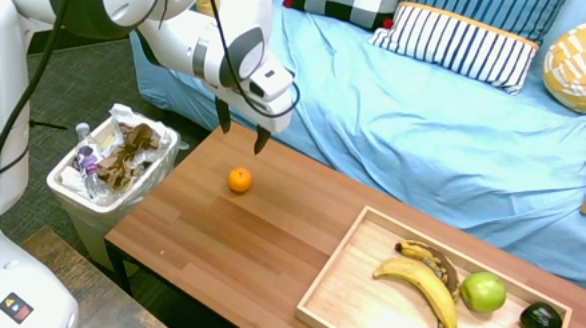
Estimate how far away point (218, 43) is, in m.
0.784
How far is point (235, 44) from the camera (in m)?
0.781
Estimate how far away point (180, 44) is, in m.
0.804
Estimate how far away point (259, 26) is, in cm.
82.6
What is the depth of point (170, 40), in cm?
80.9
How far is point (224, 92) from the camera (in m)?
1.004
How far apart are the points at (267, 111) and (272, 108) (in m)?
0.028
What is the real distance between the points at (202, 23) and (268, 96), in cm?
16.9
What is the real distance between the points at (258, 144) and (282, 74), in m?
0.170
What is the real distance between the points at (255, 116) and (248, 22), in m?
0.214
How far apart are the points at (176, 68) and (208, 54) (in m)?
0.068
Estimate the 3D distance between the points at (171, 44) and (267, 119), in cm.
23.5
